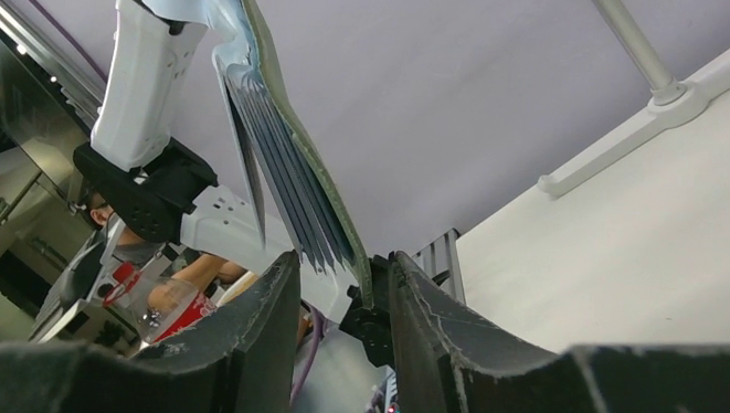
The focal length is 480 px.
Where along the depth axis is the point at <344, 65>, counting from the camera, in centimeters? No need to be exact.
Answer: 72 cm
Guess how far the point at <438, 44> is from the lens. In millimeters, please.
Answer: 692 mm
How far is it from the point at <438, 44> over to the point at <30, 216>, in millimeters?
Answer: 4805 mm
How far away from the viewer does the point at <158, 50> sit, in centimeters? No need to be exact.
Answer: 38 cm
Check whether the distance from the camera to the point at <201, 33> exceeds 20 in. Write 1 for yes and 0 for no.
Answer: 0
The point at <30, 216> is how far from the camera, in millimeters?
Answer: 4264 mm
